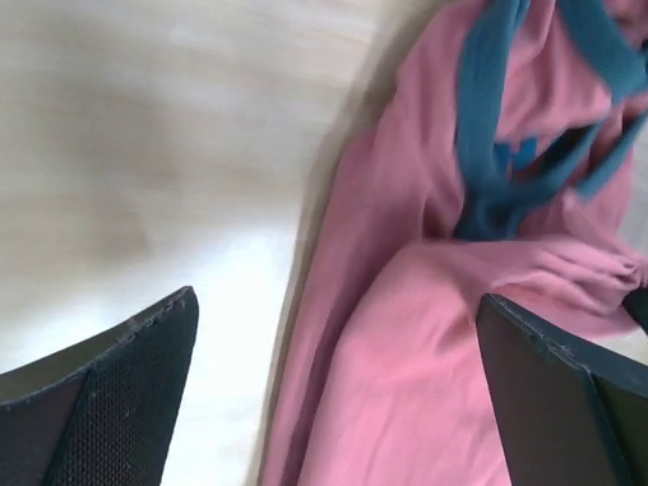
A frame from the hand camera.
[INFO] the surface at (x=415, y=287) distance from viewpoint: 183 mm.
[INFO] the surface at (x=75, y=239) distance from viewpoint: 156 mm.
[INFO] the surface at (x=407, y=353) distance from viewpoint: 193 mm.
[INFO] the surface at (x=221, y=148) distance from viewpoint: 169 mm.
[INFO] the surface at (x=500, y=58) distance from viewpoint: 167 mm.
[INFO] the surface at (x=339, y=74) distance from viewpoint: 181 mm.
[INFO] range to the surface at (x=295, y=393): 202 mm.
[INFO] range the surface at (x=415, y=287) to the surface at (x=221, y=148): 84 mm.
